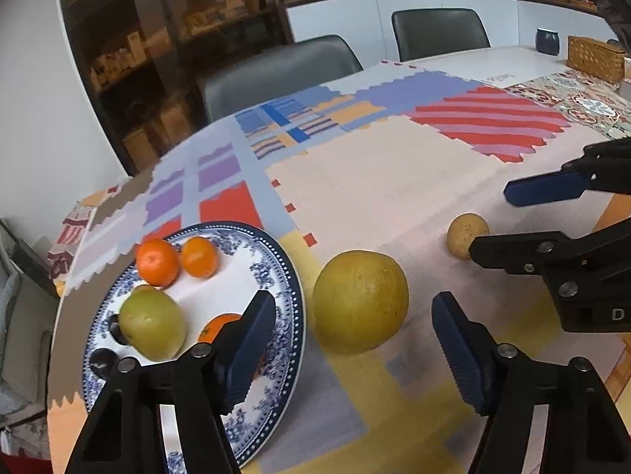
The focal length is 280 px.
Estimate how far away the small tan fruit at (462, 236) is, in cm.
17.1
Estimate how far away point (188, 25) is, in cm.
83.5
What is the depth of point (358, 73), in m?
0.577
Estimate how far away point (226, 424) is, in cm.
10.8
